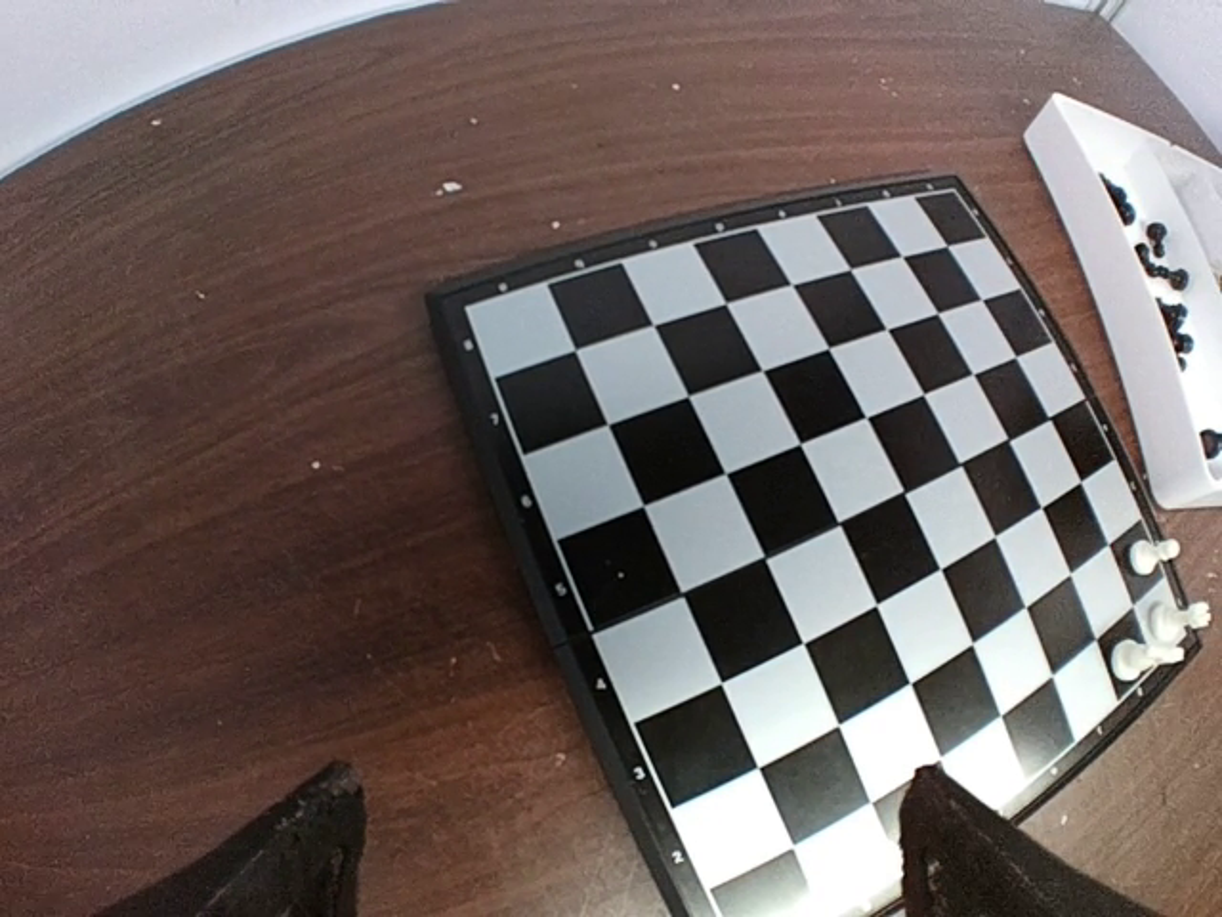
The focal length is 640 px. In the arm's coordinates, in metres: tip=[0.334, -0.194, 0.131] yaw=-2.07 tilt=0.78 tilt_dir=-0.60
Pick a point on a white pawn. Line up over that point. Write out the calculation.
White pawn: at (1142, 554)
Where the gripper would land: (600, 755)
Error right in the image: about 0.244 m
Error up in the image: about 0.065 m
Image right, in the arm's axes = (cos(yaw), sin(yaw)) = (cos(-2.07), sin(-2.07)) = (-0.479, -0.878)
Image up, in the arm's axes = (-sin(yaw), cos(yaw)) = (0.878, -0.479)
Move = error right * image right + error up * image up = 0.244 * (-0.479, -0.878) + 0.065 * (0.878, -0.479) = (-0.060, -0.245) m
Goal = tip + move = (0.334, -0.194) + (-0.060, -0.245) = (0.274, -0.439) m
Length of the move = sqrt((-0.060)^2 + (-0.245)^2) = 0.252 m
Lined up already (within 0.02 m)? 0.252 >= 0.02, so no
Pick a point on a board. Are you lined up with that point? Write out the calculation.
Board: at (816, 488)
Where the gripper would land: (600, 755)
Error right in the image: about 0.076 m
Error up in the image: about 0.091 m
Image right, in the arm's axes = (cos(yaw), sin(yaw)) = (cos(-2.07), sin(-2.07)) = (-0.479, -0.878)
Image up, in the arm's axes = (-sin(yaw), cos(yaw)) = (0.878, -0.479)
Move = error right * image right + error up * image up = 0.076 * (-0.479, -0.878) + 0.091 * (0.878, -0.479) = (0.043, -0.110) m
Goal = tip + move = (0.334, -0.194) + (0.043, -0.110) = (0.377, -0.304) m
Length of the move = sqrt(0.043^2 + (-0.110)^2) = 0.118 m
Lined up (within 0.02 m)? 0.118 >= 0.02, so no
